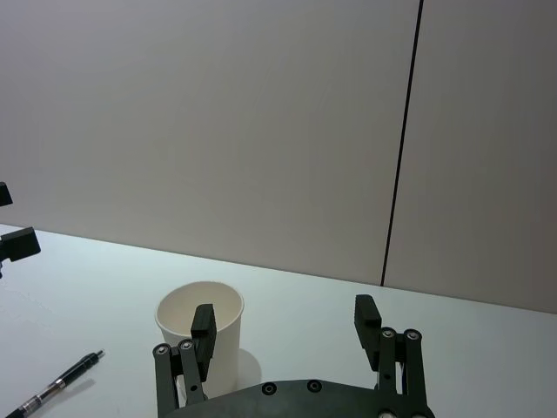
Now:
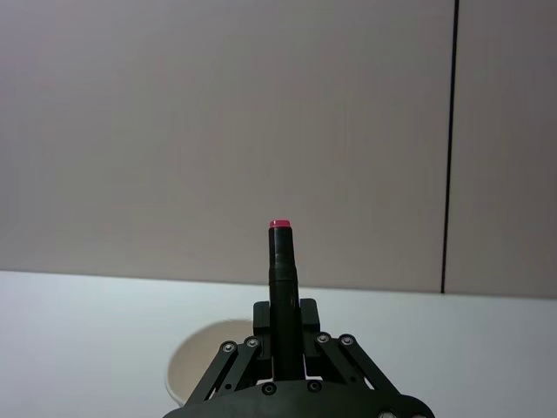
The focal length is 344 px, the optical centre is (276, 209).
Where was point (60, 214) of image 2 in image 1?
[78, 195]
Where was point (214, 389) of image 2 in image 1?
on the gripper
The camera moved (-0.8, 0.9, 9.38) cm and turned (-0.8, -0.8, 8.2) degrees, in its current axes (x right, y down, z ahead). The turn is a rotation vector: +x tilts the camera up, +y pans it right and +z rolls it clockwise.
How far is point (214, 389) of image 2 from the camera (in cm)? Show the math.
Same point in image 1: it moves with the camera, so can't triangulate
Estimated depth ≈ 12.4 cm
